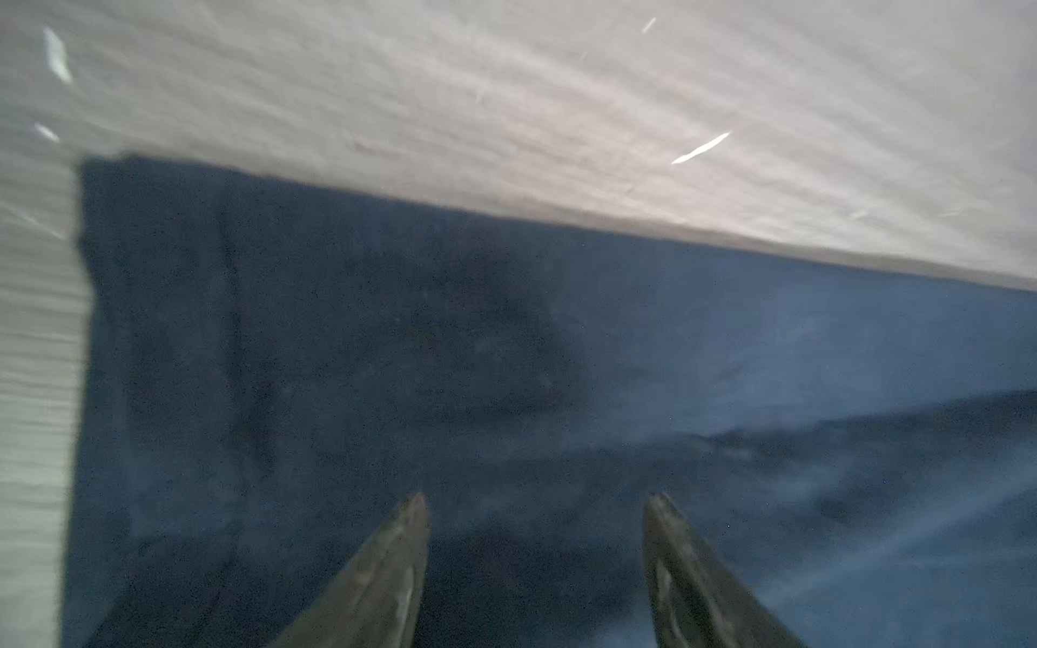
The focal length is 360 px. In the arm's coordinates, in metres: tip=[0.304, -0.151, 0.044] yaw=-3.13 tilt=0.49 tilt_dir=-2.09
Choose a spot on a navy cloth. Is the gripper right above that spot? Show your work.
Navy cloth: pixel (343, 349)
Spot straight below the gripper: (498, 469)
Error right in the image ≈ -0.047 m
Error up in the image ≈ 0.041 m
Image right, in the arm's axes = (cos(yaw), sin(yaw)) = (cos(-3.13), sin(-3.13)) = (-1.000, -0.012)
Image up, in the arm's axes = (-sin(yaw), cos(yaw)) = (0.012, -1.000)
Move = error right · image right + error up · image up = -0.047 · (-1.000, -0.012) + 0.041 · (0.012, -1.000) = (0.047, -0.040) m
Goal = tip + move = (0.304, -0.151) + (0.047, -0.040) = (0.351, -0.191) m
Distance to move = √(0.047² + (-0.040)²) = 0.062 m
Lined up (within 0.02 m)? 0.062 ≥ 0.02, so no
